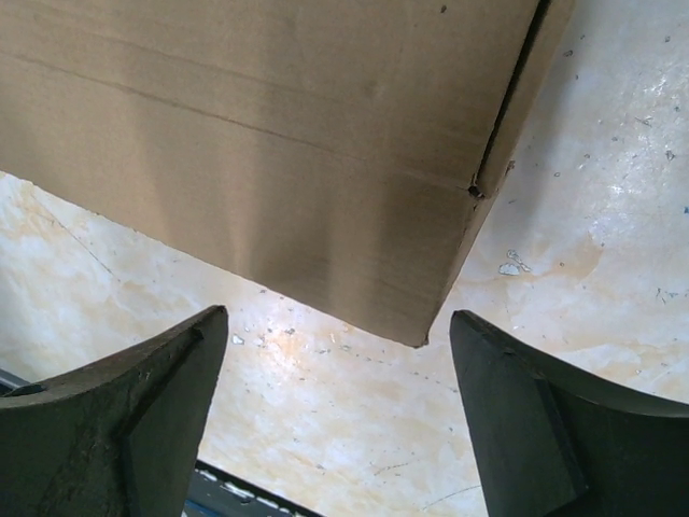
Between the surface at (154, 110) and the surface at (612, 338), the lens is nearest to the surface at (154, 110).
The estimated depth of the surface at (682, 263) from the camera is 15.4 cm.
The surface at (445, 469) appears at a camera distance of 25.9 cm.
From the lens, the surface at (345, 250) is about 12.8 cm away.
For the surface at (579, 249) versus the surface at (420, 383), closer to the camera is the surface at (579, 249).
